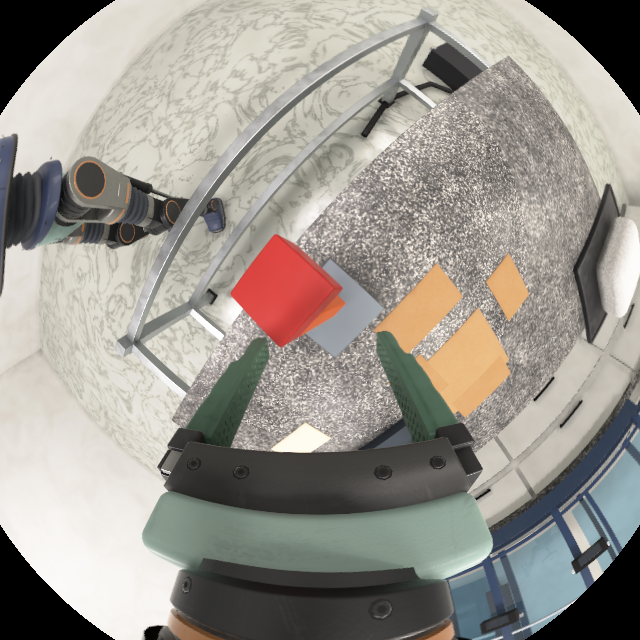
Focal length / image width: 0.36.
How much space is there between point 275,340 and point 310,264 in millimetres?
60

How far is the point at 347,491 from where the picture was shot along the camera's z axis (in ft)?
0.142

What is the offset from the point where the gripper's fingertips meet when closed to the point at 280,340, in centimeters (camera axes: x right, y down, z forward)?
(-3.0, -0.4, -0.4)

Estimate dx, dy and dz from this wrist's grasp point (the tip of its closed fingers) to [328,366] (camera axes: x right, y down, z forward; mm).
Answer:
(17, 82, 319)

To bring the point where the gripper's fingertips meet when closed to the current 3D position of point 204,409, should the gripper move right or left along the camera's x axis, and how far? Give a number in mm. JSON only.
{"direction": "left", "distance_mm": 53}

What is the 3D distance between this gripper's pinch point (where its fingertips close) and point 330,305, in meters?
0.094

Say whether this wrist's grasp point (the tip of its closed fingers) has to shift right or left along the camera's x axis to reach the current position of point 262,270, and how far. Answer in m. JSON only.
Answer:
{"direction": "left", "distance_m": 0.043}

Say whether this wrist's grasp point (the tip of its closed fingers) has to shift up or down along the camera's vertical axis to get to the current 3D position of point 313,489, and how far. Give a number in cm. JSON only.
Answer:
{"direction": "down", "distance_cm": 2.2}

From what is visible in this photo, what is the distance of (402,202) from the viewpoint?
0.373 meters

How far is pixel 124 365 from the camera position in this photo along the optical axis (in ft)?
4.548

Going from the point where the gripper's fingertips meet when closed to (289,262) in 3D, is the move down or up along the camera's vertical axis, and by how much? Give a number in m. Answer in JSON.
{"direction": "up", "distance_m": 0.058}

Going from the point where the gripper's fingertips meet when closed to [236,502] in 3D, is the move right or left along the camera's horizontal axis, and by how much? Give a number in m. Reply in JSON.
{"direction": "left", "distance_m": 0.021}

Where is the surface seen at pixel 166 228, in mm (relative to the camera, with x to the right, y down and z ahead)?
(-526, -313, 618)

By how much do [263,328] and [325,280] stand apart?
58 millimetres

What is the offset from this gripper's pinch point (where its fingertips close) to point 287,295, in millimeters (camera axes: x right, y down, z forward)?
(-24, -35, -10)

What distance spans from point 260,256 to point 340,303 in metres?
0.173

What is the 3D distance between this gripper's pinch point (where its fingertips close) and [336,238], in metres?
0.289

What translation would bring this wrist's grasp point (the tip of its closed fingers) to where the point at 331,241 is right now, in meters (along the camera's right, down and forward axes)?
(0.020, -0.162, 0.236)

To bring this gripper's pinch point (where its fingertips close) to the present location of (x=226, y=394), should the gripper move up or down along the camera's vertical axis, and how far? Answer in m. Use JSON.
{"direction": "down", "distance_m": 0.017}

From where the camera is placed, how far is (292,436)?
55.6 cm
